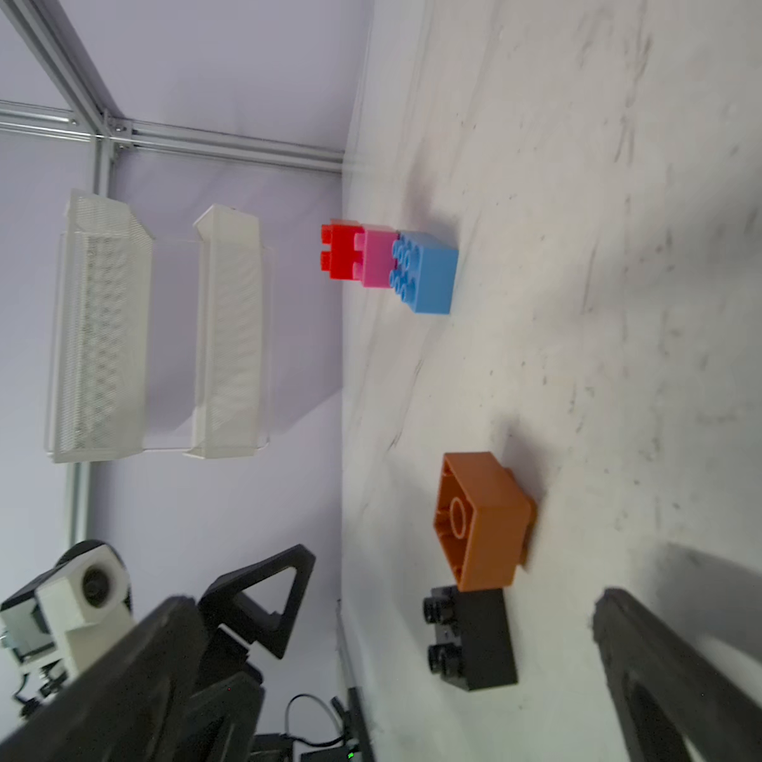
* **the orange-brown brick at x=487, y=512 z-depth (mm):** 137
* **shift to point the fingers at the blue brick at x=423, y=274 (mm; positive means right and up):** (+14, +33)
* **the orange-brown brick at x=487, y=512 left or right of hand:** right
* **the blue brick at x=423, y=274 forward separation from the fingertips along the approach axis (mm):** 149
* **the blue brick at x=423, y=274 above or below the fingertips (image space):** above
